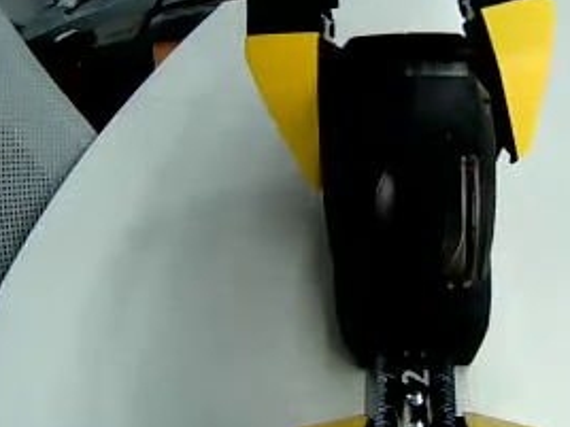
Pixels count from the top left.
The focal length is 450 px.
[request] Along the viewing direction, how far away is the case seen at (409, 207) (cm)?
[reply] 10cm
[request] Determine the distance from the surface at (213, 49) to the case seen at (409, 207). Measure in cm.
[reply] 32cm
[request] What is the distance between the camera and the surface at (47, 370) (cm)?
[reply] 17cm
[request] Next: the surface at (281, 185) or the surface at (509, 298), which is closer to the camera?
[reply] the surface at (509, 298)
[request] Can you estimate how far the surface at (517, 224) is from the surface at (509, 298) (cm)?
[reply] 4cm
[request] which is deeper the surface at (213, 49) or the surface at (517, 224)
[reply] the surface at (213, 49)
